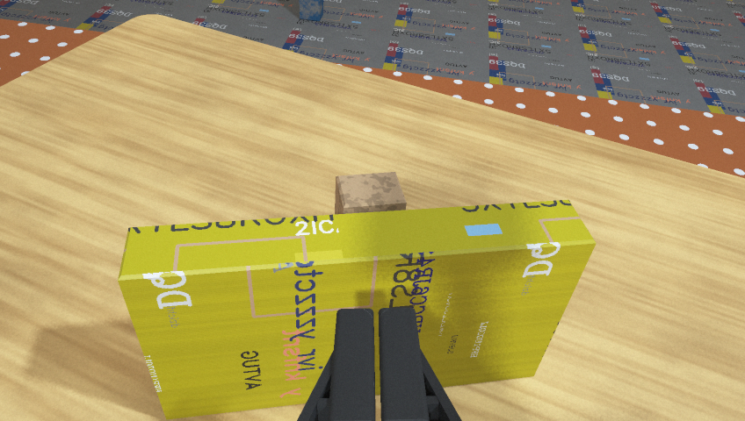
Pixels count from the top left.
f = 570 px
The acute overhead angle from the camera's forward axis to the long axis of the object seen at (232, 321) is 77°.
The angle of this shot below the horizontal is 42°.
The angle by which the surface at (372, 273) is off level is 90°.
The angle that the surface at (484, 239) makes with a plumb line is 90°.
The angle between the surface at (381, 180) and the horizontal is 0°.
